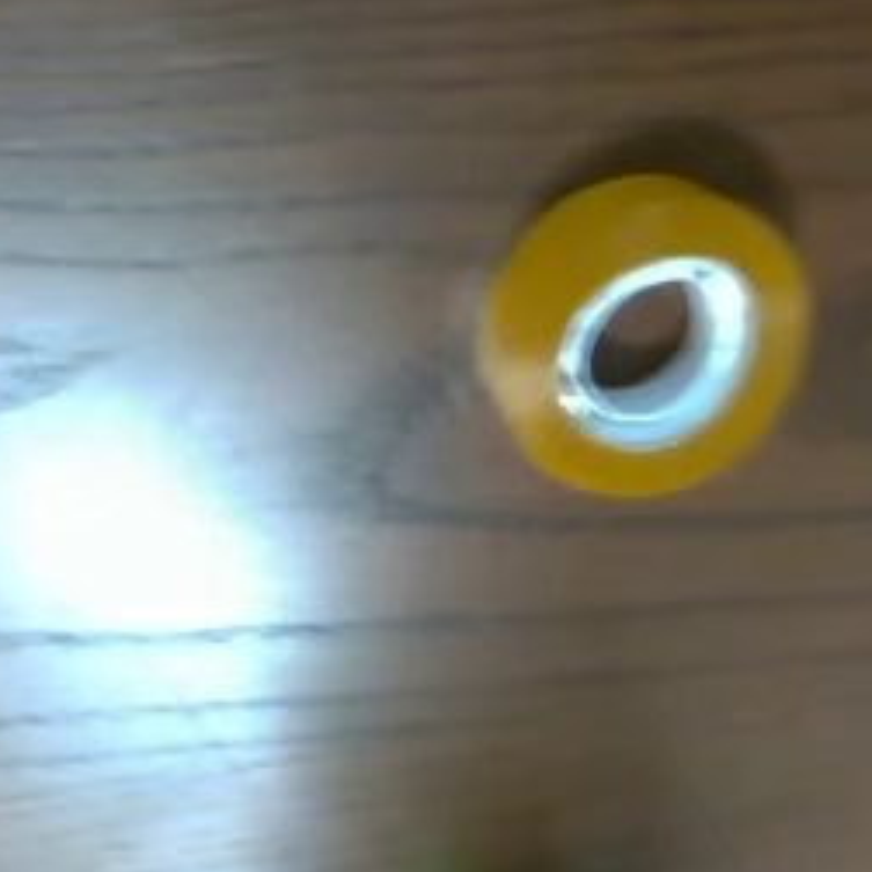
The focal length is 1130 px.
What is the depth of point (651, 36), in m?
0.192
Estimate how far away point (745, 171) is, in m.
0.204
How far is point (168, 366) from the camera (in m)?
0.204
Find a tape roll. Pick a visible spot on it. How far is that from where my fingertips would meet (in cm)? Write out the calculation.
Where the fingertips would meet: at (386, 801), depth ~ 9.5 cm
Tape roll: at (644, 234), depth ~ 19.1 cm
Ahead = object depth - fingertip depth = 19.1 - 9.5 = 9.6 cm
Right of the fingertips ~ 4.3 cm
Down from the fingertips ~ -6.1 cm
Straight-line distance = sqrt(ahead**2 + right**2 + down**2) = sqrt(9.6**2 + 4.3**2 + (-6.1)**2) = 12.2 cm
